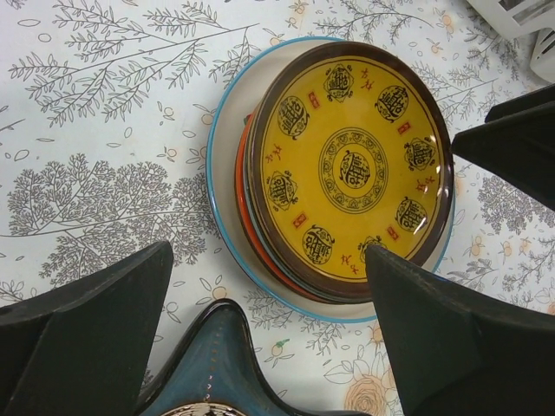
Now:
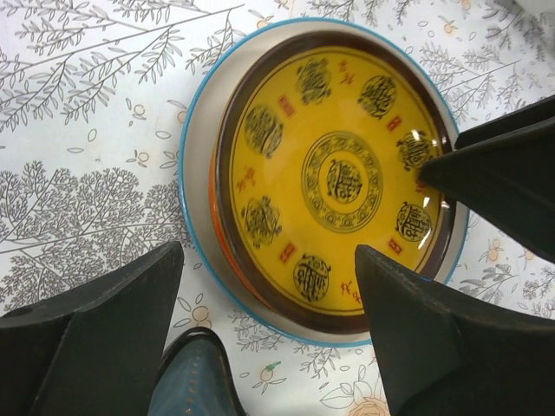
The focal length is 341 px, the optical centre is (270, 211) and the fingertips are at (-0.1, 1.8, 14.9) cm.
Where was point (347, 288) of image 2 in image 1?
[346, 260]
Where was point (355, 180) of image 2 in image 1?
[365, 171]
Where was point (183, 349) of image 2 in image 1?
[208, 320]
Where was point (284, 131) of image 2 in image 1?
[309, 120]
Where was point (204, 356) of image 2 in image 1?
[226, 327]
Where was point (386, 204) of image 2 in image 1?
[389, 196]
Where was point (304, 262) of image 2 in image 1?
[313, 231]
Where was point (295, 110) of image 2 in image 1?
[320, 104]
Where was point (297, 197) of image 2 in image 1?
[313, 176]
